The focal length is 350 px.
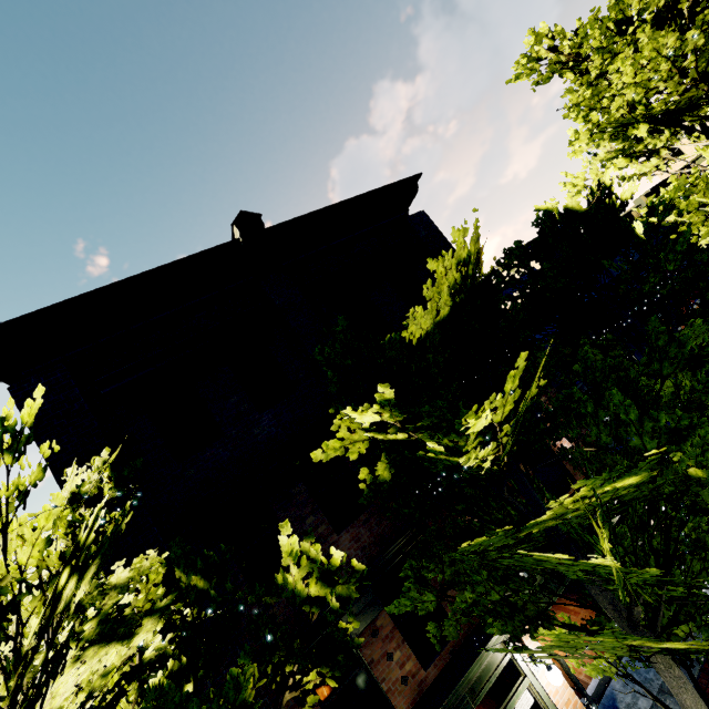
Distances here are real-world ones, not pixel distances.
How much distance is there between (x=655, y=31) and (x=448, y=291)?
13.0 metres

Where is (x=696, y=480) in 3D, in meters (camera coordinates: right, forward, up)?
(3.64, 3.78, -1.34)

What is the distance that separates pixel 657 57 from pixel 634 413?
13627 millimetres

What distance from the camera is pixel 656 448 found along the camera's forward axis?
4023 mm

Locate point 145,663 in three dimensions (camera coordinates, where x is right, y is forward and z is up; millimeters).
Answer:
(-1969, 3342, -2908)

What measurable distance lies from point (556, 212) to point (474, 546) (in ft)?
21.8

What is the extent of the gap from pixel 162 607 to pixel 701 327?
9.36 m

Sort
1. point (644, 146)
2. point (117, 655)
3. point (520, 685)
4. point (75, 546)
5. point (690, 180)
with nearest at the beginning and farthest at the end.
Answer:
point (75, 546) < point (117, 655) < point (520, 685) < point (690, 180) < point (644, 146)

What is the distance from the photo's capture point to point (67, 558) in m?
4.08

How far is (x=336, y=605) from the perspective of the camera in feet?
10.7

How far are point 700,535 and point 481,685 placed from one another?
535 cm

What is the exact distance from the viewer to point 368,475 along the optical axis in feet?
14.5

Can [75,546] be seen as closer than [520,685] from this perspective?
Yes

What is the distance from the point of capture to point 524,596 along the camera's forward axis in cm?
486

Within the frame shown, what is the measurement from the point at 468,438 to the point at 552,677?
6.37m

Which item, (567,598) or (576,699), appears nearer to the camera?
(567,598)

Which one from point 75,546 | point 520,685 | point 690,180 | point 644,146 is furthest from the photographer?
point 644,146

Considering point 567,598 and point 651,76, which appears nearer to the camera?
point 567,598

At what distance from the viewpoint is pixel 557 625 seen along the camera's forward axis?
4969mm

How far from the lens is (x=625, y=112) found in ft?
39.8

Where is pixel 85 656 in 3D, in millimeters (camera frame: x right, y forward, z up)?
(-2994, 3951, -3365)

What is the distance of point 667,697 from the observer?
7.85 metres

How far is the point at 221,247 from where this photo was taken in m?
8.18
